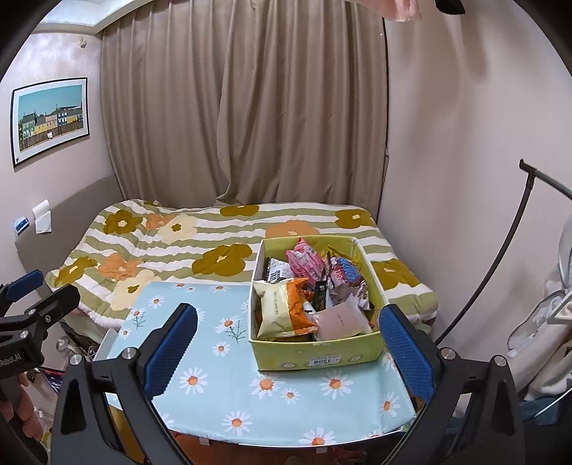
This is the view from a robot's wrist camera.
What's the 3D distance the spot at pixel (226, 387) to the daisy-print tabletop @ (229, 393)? About 0.6 inches.
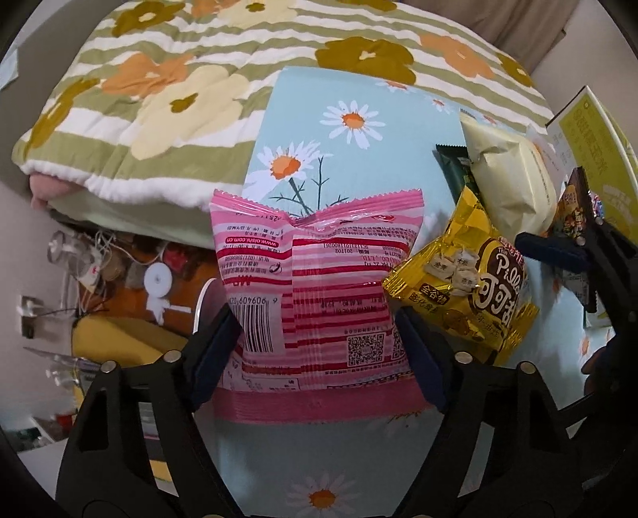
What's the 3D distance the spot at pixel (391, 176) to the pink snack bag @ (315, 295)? About 4.9 inches.
